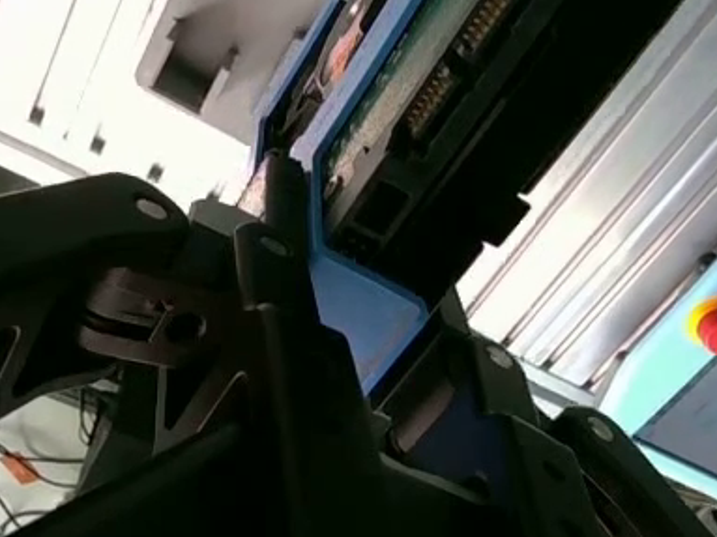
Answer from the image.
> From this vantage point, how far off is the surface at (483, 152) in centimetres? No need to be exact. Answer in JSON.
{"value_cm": 13}
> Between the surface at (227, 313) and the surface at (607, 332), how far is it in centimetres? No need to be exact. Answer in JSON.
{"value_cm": 48}
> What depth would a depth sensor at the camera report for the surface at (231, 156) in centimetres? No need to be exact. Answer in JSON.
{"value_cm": 46}
